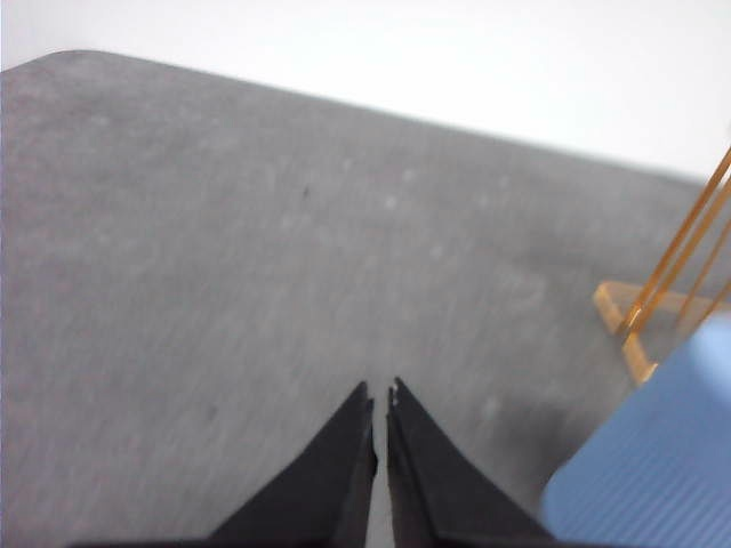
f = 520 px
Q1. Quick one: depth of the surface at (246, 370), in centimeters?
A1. 27.9 cm

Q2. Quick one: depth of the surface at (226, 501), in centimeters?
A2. 21.8 cm

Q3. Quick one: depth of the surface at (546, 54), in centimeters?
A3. 65.3 cm

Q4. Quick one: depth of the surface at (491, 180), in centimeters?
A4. 57.9 cm

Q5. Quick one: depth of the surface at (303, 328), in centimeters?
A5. 31.5 cm

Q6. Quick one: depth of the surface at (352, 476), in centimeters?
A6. 8.5 cm

